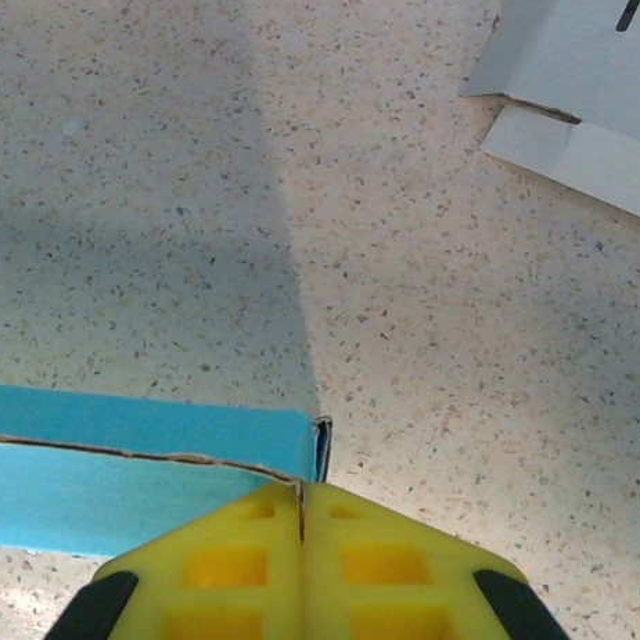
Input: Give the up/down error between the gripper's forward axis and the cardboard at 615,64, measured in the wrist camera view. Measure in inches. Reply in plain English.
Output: The cardboard at 615,64 is 2.6 inches up.
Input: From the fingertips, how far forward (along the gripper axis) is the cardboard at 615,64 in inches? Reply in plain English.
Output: 7.4 inches ahead.
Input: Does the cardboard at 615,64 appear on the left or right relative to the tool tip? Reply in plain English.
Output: Right.
